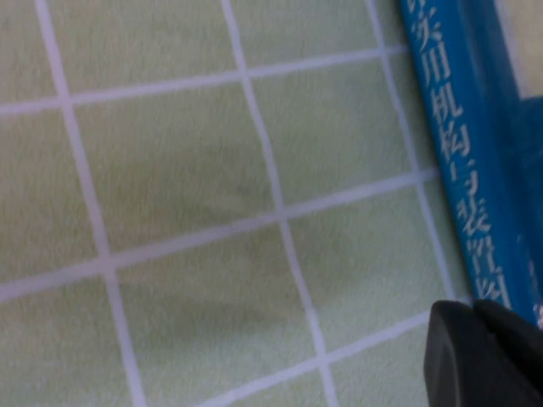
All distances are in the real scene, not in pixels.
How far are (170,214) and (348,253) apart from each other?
5.5cm

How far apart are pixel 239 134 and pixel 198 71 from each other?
22 mm

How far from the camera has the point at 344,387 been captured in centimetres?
15.0

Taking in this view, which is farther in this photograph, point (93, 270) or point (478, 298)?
point (478, 298)

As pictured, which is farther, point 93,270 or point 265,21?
point 265,21

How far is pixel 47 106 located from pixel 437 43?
0.392 ft

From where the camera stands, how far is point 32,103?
5.28 inches

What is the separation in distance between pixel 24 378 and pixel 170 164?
0.211 feet

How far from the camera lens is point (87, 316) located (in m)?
0.129

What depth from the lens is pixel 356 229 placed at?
16.0 centimetres

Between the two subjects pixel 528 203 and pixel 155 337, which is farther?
pixel 528 203

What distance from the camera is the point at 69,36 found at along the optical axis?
14.1 centimetres

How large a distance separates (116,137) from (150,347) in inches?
2.22

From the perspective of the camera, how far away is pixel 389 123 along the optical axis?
172mm

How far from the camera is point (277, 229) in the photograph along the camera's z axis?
151 millimetres

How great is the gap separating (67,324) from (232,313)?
0.042 m

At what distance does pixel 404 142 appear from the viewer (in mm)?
173

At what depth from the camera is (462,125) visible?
6.44 inches

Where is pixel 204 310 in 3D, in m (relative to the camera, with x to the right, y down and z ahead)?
(-0.017, 0.027, 0.139)

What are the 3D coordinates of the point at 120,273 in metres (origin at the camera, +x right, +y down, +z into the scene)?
(-0.038, 0.016, 0.133)

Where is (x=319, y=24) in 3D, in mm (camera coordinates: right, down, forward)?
(17, -61, 169)
